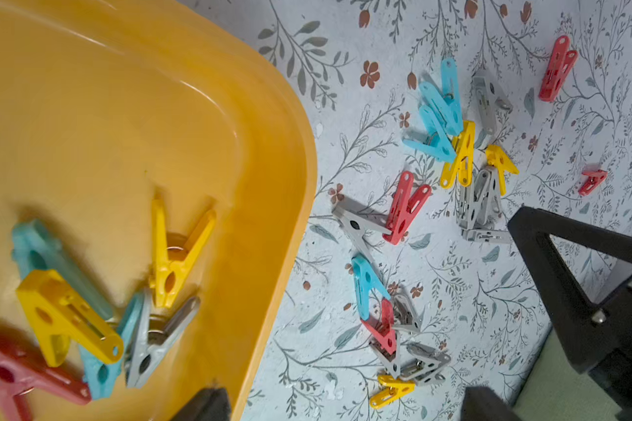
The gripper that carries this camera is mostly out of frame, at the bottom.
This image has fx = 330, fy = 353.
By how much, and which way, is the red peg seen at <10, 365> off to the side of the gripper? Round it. Probably 15 cm to the left.
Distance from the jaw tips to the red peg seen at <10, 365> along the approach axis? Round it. Estimated 4 cm.
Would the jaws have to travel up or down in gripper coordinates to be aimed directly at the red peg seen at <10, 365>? The gripper should go down.
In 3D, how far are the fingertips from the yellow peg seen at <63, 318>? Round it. Roughly 13 cm.
